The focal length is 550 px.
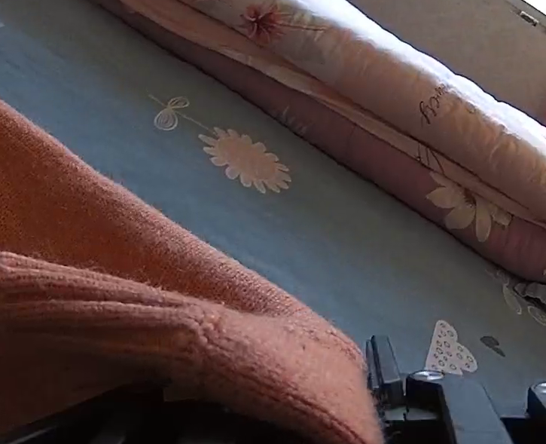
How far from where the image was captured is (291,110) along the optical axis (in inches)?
38.17

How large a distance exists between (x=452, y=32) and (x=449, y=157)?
5.284 feet

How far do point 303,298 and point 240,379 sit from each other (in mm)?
539

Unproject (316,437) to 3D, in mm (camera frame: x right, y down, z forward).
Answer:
(6, 33, 81)

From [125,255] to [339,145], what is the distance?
33.49 inches

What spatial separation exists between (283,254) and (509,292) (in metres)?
0.441

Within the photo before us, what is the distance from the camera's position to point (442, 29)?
2.291 meters

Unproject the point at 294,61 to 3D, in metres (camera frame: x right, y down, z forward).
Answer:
(0.033, -0.277, 0.947)

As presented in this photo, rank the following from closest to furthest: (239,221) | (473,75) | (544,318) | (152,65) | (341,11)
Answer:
(239,221)
(544,318)
(152,65)
(341,11)
(473,75)

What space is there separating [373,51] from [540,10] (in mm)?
1705

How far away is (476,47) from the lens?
7.401 ft

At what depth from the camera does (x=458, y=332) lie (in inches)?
27.28

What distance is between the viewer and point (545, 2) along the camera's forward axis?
2.150 meters

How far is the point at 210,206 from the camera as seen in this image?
2.224ft

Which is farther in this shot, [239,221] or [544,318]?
[544,318]

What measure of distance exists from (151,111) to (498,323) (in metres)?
0.593

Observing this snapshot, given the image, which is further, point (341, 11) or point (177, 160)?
point (341, 11)

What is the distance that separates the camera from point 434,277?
794mm

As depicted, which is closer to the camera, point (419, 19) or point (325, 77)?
point (325, 77)

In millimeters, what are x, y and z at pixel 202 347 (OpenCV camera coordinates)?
(-11, 19, 83)

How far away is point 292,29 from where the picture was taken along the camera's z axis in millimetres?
931

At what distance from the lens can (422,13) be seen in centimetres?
230.6

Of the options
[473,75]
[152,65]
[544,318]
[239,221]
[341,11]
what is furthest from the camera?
[473,75]
